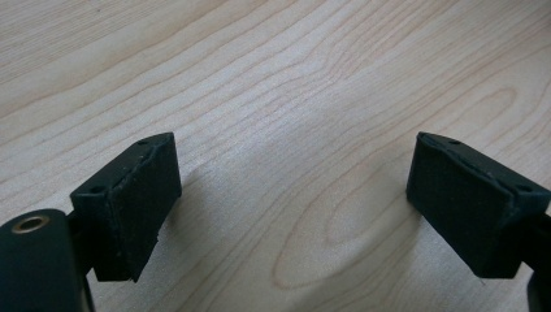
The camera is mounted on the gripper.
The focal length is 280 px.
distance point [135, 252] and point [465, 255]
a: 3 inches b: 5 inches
a: 3 inches
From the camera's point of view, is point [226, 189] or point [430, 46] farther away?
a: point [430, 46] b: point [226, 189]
a: point [430, 46]
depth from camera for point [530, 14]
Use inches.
5 inches.
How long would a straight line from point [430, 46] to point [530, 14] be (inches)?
2 inches.
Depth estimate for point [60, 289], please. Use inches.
2 inches.
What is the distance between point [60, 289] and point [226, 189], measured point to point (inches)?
2 inches.
